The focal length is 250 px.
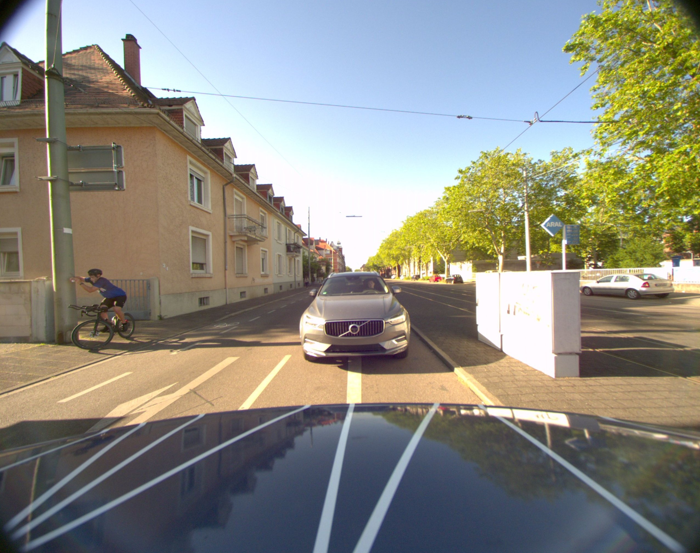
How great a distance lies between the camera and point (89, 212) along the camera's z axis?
931 cm

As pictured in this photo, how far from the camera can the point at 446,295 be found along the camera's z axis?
16770mm

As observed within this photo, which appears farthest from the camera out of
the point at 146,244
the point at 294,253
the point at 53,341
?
the point at 294,253

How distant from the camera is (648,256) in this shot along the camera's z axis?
19864mm

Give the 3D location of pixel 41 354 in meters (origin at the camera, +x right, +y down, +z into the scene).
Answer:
(-6.81, 1.73, 5.57)

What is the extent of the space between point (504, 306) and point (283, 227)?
947 inches

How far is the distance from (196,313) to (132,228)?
13.6ft

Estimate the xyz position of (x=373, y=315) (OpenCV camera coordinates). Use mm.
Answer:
(386, 651, 4114)

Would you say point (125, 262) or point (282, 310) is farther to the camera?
point (282, 310)

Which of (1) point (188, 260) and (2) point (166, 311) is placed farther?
(1) point (188, 260)

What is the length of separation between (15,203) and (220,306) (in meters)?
8.03

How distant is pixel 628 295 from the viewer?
45.2 feet

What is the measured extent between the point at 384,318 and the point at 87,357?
6.62m

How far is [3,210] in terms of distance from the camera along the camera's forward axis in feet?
30.7

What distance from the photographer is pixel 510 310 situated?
404cm

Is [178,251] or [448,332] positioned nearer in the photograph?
[448,332]

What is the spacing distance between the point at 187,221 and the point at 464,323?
38.7 feet

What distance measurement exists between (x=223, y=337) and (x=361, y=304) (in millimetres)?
4861

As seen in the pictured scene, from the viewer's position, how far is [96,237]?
931cm

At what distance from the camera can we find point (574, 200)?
23541 mm

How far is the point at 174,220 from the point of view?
1027 cm

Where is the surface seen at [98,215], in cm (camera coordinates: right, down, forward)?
(-925, -226, 932)

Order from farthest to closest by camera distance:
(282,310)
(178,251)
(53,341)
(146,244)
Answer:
(282,310)
(178,251)
(146,244)
(53,341)
